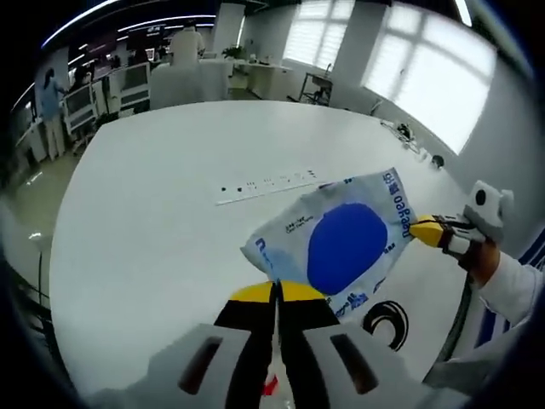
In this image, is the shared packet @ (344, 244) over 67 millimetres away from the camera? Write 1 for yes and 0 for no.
1
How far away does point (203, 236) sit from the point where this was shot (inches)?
11.1
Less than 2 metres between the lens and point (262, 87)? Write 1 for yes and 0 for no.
0
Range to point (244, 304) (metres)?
0.084
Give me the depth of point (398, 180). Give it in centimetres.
18.9
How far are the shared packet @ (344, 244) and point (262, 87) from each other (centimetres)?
363.2
